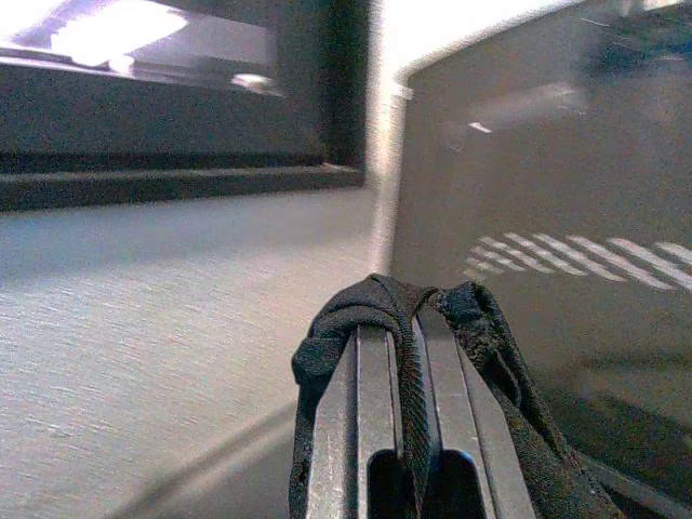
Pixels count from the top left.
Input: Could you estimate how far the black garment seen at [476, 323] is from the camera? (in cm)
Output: 11.0 centimeters
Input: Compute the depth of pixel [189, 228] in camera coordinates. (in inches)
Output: 16.0 inches
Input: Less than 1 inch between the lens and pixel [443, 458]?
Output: no
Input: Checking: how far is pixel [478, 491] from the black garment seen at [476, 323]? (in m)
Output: 0.052 meters
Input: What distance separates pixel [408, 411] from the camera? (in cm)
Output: 7.9 centimeters
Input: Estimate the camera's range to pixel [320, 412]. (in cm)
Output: 7.4 centimeters
